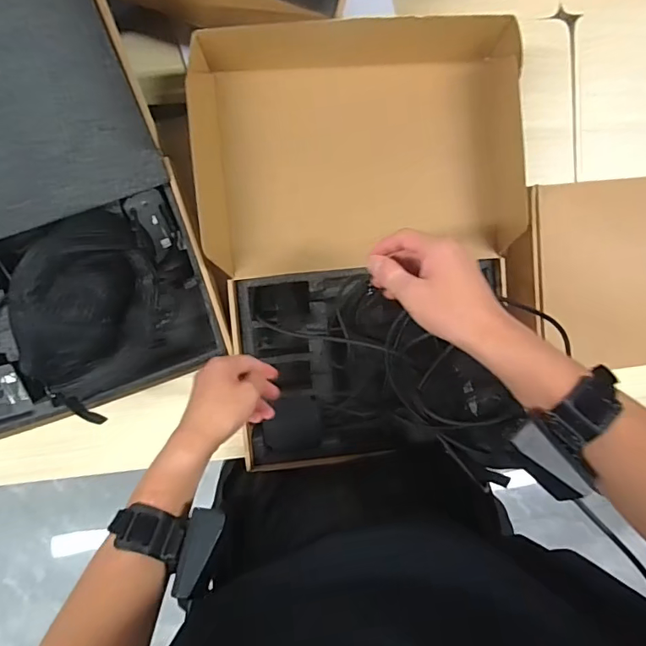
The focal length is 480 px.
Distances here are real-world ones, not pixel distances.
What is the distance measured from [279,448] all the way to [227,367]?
0.716 feet

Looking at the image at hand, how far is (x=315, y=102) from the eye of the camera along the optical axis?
550mm

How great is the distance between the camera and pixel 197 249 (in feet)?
1.976

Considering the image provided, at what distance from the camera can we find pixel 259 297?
0.656 metres

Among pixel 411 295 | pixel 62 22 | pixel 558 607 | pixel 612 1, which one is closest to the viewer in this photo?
pixel 558 607

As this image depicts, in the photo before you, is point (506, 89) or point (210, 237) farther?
point (210, 237)

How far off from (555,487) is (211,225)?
465mm

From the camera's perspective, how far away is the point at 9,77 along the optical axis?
1.647ft

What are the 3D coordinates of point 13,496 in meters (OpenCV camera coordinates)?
(-0.908, 0.506, 1.480)

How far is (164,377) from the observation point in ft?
2.101

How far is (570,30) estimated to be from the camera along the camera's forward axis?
65.4 cm

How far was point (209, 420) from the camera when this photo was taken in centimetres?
48.5

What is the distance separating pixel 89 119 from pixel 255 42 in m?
0.203

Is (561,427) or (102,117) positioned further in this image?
(102,117)

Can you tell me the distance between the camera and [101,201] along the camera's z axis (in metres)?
0.572

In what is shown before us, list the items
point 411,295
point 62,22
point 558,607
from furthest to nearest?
point 62,22 → point 411,295 → point 558,607

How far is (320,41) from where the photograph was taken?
1.702ft

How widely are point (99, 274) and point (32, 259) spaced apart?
2.60 inches

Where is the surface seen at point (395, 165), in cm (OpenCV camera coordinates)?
(8.8, -19.0, 55.8)

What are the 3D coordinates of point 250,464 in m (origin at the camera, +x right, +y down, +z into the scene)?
(-0.093, 0.185, 0.649)

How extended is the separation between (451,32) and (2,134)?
1.629 feet

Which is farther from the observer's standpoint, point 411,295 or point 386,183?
point 386,183

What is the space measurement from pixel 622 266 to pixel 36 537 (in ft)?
5.630
